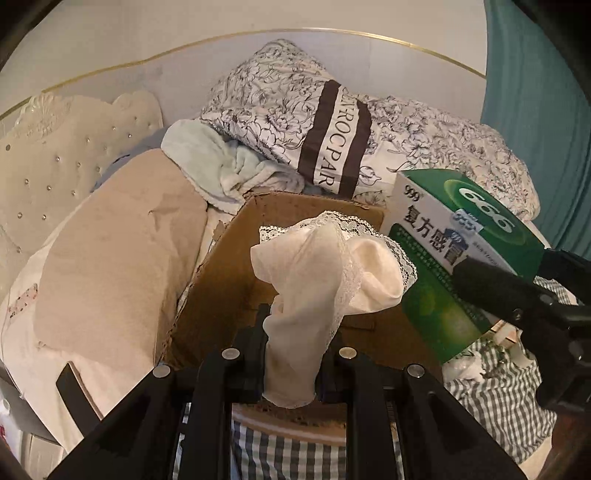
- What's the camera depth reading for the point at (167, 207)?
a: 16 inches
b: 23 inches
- a
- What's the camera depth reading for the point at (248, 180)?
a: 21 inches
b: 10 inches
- a
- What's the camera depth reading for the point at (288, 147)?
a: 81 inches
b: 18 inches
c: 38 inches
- b
